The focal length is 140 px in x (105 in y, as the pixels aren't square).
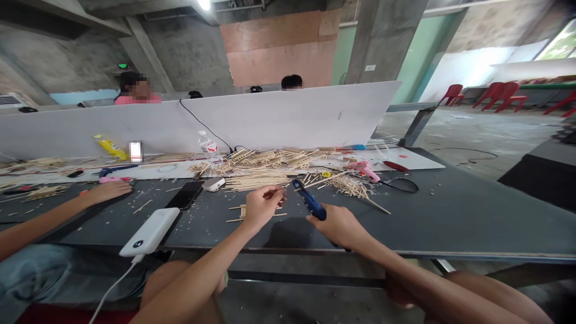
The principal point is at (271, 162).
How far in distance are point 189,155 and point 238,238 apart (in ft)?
2.795

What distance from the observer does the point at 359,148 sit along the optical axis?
0.827 meters

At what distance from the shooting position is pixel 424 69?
19.926 ft

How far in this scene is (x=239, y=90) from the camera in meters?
3.679

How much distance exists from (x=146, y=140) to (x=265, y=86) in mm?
2687

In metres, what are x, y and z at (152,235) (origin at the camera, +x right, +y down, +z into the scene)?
(-0.304, 0.248, 0.365)

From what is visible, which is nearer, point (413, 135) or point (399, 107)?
point (399, 107)

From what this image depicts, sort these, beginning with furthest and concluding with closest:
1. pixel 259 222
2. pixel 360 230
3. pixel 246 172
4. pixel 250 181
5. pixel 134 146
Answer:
1. pixel 134 146
2. pixel 246 172
3. pixel 250 181
4. pixel 259 222
5. pixel 360 230

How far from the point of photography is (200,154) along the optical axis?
94.8 cm

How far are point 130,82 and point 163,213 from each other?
1.973 metres

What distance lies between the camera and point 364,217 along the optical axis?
397 millimetres

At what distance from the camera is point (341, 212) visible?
275 mm

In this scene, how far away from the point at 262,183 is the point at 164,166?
636 mm

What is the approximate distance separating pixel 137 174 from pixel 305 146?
3.146 ft

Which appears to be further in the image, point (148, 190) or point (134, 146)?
point (134, 146)

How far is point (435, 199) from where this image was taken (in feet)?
1.434

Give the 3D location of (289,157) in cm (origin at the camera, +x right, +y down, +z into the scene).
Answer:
(8.7, -3.3, 69.9)

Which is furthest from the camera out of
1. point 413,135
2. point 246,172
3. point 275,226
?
point 413,135

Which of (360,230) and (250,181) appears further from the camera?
(250,181)

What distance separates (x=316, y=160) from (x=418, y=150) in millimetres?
570

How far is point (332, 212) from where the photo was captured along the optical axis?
280mm

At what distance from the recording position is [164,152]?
1.024 m

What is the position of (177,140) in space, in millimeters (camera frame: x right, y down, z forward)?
(-587, -179, 891)
